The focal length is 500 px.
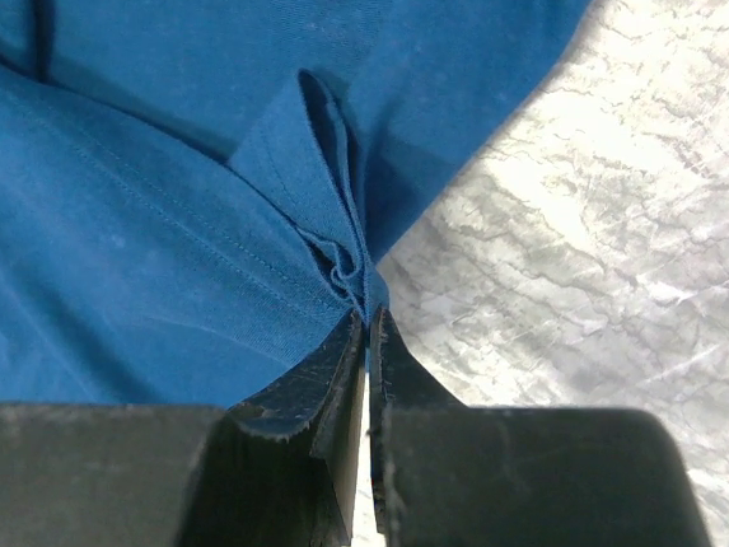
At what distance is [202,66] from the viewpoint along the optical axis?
0.579 feet

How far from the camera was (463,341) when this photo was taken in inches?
7.63

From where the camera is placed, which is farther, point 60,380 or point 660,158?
point 60,380

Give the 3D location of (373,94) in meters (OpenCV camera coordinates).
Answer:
(0.003, -0.056, 0.155)

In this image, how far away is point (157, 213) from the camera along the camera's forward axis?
0.615 ft

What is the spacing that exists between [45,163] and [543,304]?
192 millimetres

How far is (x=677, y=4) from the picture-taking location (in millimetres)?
130

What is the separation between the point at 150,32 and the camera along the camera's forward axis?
0.581ft

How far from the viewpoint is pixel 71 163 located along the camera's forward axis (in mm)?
188

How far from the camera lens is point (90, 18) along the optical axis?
0.182m

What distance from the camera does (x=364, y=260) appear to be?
0.162 m

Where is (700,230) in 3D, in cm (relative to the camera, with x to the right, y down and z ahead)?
(10.5, -1.3, 15.0)

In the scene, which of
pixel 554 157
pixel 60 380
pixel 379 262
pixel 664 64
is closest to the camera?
pixel 664 64

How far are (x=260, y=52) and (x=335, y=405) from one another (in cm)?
13.2

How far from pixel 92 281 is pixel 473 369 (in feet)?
0.536

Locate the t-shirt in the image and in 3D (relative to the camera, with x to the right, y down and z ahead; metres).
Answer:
(124, 210), at (-0.089, -0.024, 0.189)

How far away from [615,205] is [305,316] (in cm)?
11.2

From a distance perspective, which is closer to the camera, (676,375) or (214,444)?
(214,444)
